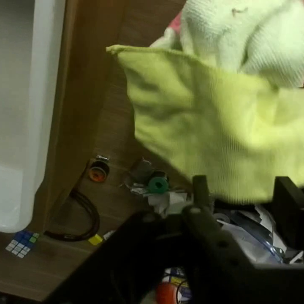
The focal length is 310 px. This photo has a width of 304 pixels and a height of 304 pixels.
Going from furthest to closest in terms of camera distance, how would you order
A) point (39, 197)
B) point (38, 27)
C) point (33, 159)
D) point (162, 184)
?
point (162, 184), point (39, 197), point (33, 159), point (38, 27)

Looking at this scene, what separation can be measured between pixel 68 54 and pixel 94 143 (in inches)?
15.91

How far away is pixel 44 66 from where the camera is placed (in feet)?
1.006

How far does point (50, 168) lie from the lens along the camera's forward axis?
18.56 inches

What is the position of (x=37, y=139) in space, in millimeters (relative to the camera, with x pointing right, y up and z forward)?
(-124, 13, 356)

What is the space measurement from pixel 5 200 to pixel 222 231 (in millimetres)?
399

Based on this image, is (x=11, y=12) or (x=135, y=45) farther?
(x=135, y=45)

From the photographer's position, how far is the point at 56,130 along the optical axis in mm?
433

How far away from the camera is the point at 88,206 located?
864 mm

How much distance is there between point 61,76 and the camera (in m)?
0.386

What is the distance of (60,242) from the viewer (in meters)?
0.955

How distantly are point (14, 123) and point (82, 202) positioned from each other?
43.6 cm

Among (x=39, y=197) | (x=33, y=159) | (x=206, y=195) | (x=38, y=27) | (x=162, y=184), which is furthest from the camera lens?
(x=162, y=184)

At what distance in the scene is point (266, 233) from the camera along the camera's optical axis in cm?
71.6

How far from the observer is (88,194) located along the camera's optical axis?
85.7 centimetres

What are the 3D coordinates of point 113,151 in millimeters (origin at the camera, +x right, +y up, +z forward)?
(-94, 1, 776)

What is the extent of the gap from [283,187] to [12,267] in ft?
3.600

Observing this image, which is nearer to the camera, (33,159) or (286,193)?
(286,193)

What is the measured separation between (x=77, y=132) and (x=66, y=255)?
1.875 feet

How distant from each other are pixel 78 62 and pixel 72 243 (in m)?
0.675

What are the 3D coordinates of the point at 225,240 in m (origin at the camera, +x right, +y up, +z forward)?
(0.024, -0.028, 0.097)

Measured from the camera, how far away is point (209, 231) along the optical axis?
0.344ft

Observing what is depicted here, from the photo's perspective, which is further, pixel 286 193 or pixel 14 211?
pixel 14 211
